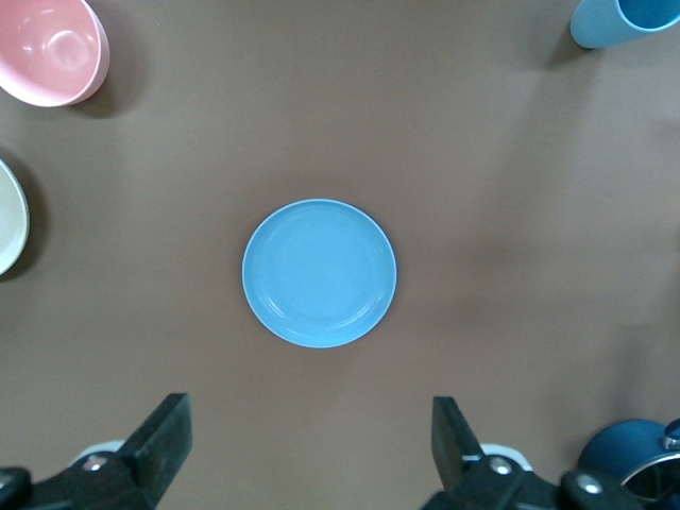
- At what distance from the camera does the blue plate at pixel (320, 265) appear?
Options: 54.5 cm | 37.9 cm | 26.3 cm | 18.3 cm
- 54.5 cm
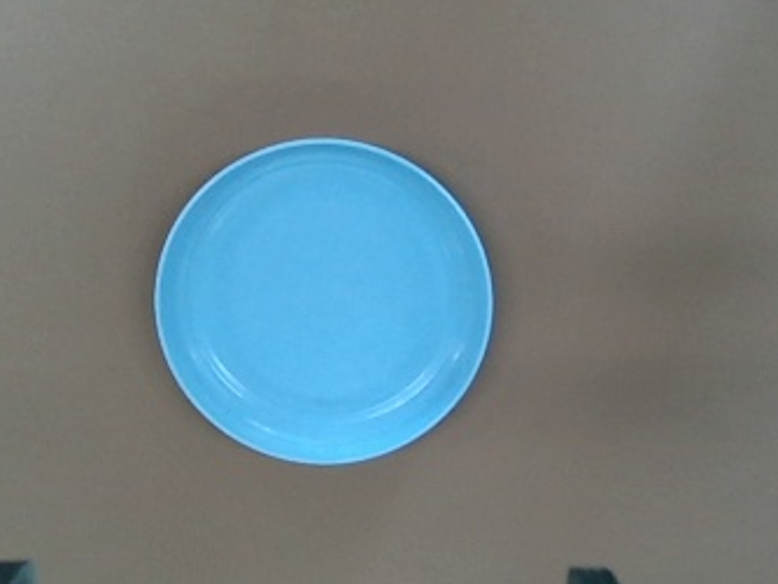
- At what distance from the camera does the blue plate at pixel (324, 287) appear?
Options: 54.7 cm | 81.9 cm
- 54.7 cm
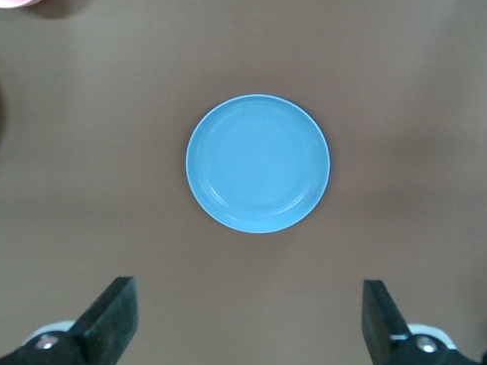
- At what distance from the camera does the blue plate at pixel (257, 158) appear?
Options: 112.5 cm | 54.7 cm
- 54.7 cm
